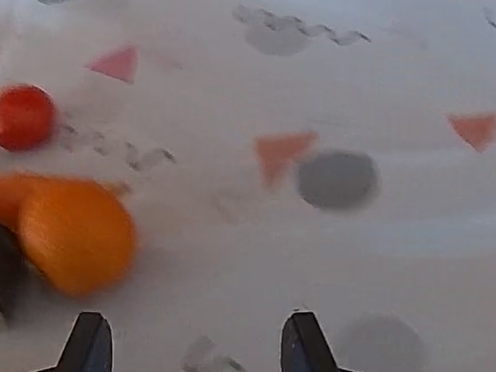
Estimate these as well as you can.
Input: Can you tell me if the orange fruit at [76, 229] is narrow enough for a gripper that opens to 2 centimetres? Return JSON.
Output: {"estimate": false}
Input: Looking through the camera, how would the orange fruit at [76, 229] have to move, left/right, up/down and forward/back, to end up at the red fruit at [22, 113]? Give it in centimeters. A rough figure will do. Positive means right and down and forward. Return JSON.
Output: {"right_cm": -4, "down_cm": -4, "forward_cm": 6}
